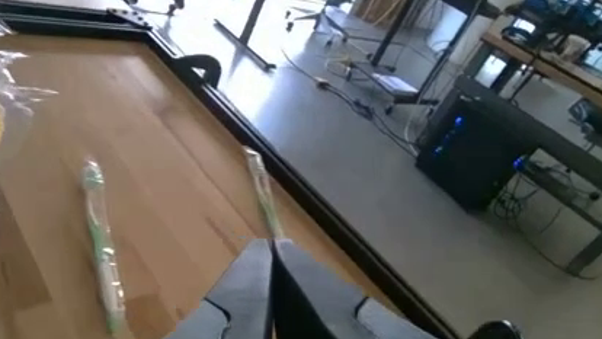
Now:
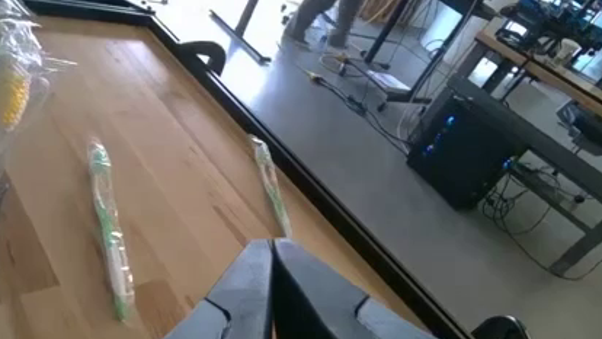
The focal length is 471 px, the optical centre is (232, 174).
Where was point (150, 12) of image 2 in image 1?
[146, 28]
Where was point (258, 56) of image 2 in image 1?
[263, 63]
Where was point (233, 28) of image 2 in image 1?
[238, 36]
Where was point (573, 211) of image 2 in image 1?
[588, 209]
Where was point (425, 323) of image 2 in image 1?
[419, 329]
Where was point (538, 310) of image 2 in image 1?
[553, 311]
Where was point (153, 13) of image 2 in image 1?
[149, 29]
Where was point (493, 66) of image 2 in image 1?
[502, 64]
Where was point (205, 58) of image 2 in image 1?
[201, 72]
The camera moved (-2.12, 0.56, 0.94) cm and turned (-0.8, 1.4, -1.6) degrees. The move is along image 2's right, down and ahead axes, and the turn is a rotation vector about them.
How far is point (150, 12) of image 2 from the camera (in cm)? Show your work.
In image 1: (146, 28)
Lens distortion: small
Corrected for the turn = (146, 28) rotated by (0.8, -1.4, 1.6) degrees = (138, 18)
Disparity in x = 138 - 150 = -12 px
Pixels from centre = 138 - 232 = -94 px
Depth = (focal length · move right - pixels from centre · move ahead) / disparity = (471 · (-2.12) - (-94) · 0.94) / (-12) = (-998.52 - (-88.36)) / (-12) = -910.16 / (-12) = 75.8 cm
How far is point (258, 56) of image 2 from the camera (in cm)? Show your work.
In image 1: (263, 63)
Lens distortion: small
Corrected for the turn = (263, 63) rotated by (0.8, -1.4, 1.6) degrees = (255, 57)
Disparity in x = 255 - 258 = -3 px, too small to triangulate
Estimated depth ≈ 329.8 cm
